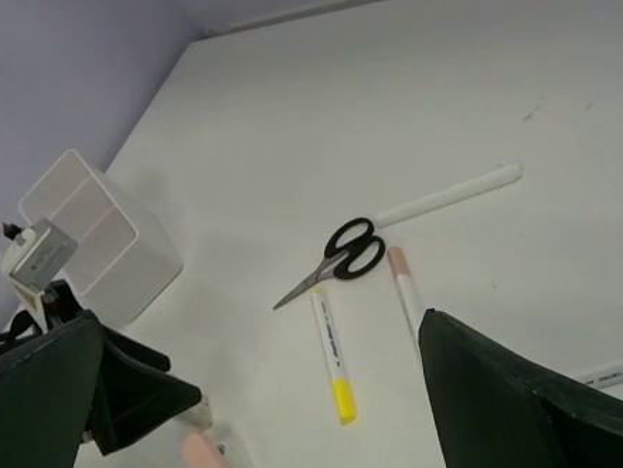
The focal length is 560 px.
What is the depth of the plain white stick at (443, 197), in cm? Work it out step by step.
Real size ~ 12.2 cm
Opposite edges: (376, 221), (523, 169)
Size in the image = sqrt((523 - 376)**2 + (221 - 169)**2) = 156 px
Distance from the camera = focal length * real size / size in the image = 560 * 12.2 / 156 = 43.8 cm
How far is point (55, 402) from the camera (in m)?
0.12
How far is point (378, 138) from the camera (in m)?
0.54
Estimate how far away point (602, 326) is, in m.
0.33
